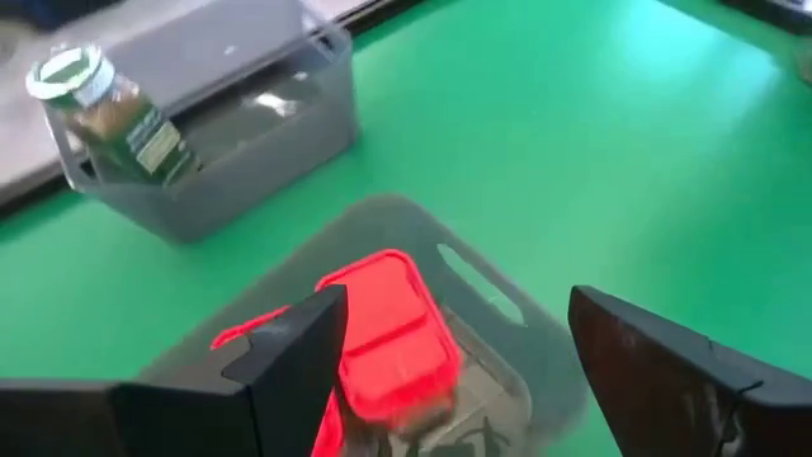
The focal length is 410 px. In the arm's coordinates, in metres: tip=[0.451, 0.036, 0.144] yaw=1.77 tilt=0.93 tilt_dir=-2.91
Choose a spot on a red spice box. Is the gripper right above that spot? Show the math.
Red spice box: pixel (386, 337)
Going straight down, the gripper lands at: (444, 364)
Error right in the picture ≈ -0.023 m
Error up in the picture ≈ 0.012 m
Picture right, in the arm's axes = (cos(yaw), sin(yaw)) = (cos(1.77), sin(1.77)) = (-0.198, 0.980)
Picture up, in the arm's axes = (-sin(yaw), cos(yaw)) = (-0.980, -0.198)
Move = error right * picture right + error up * picture up = -0.023 * (-0.198, 0.980) + 0.012 * (-0.980, -0.198) = (-0.007, -0.025) m
Goal = tip + move = (0.451, 0.036) + (-0.007, -0.025) = (0.444, 0.011) m
Length of the move = sqrt((-0.007)^2 + (-0.025)^2) = 0.026 m
Lined up (within 0.02 m)? 0.026 >= 0.02, so no
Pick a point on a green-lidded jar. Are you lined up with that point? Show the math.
Green-lidded jar: pixel (109, 114)
Going straight down, the gripper lands at: (444, 364)
Error right in the picture ≈ -0.203 m
Error up in the picture ≈ 0.159 m
Picture right, in the arm's axes = (cos(yaw), sin(yaw)) = (cos(1.77), sin(1.77)) = (-0.198, 0.980)
Picture up, in the arm's axes = (-sin(yaw), cos(yaw)) = (-0.980, -0.198)
Move = error right * picture right + error up * picture up = -0.203 * (-0.198, 0.980) + 0.159 * (-0.980, -0.198) = (-0.116, -0.230) m
Goal = tip + move = (0.451, 0.036) + (-0.116, -0.230) = (0.335, -0.194) m
Length of the move = sqrt((-0.116)^2 + (-0.230)^2) = 0.258 m
Lined up (within 0.02 m)? 0.258 >= 0.02, so no
